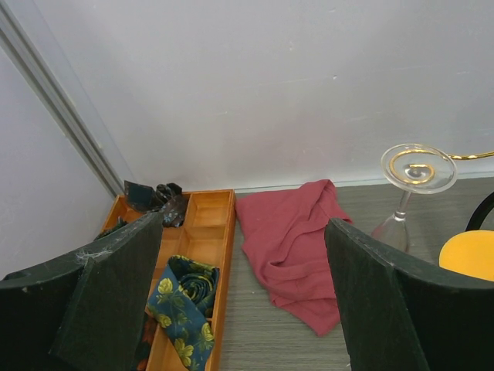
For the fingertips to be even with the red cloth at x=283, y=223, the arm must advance 0.219 metres.
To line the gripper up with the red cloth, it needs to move 0.068 metres right.
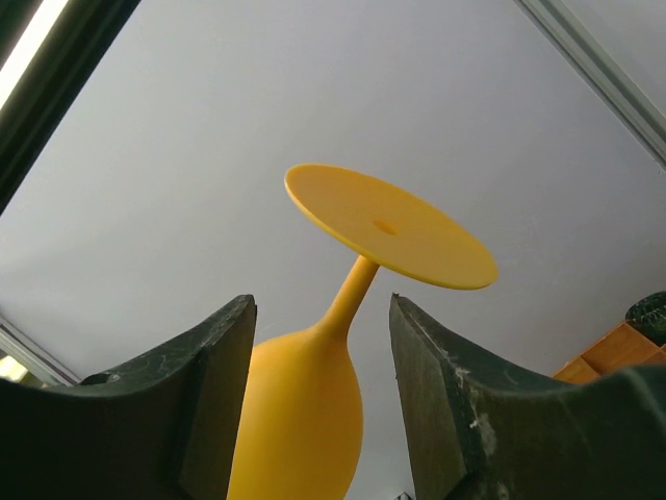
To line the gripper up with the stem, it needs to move 0.005 metres right.
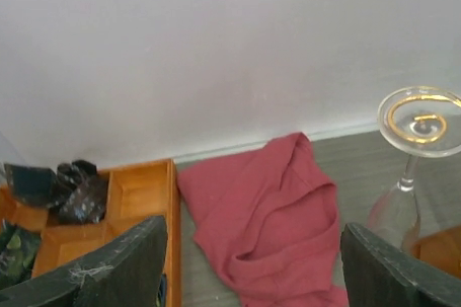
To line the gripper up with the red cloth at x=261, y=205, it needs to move 0.005 metres right.
